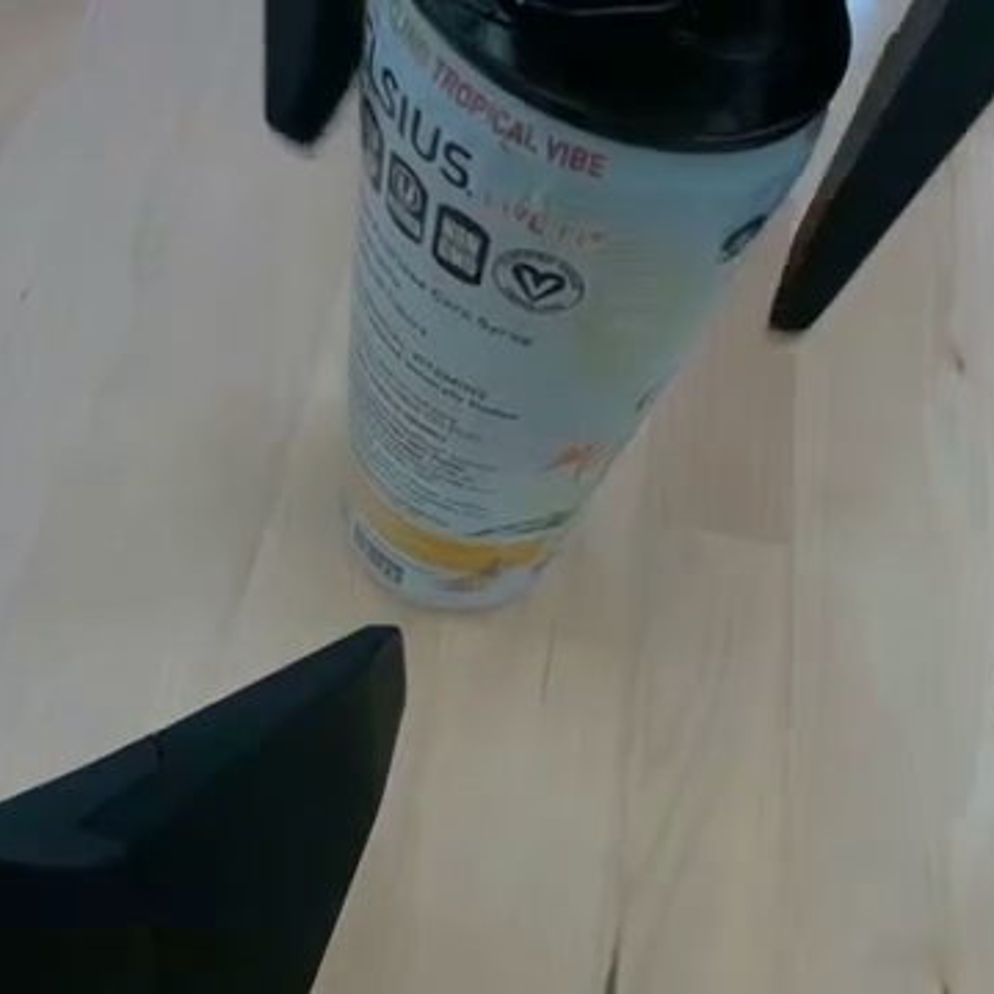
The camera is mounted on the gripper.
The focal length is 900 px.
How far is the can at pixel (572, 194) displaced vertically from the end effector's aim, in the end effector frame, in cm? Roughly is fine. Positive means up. +5
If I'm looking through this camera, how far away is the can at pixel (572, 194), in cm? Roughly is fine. 10
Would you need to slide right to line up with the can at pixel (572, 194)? no
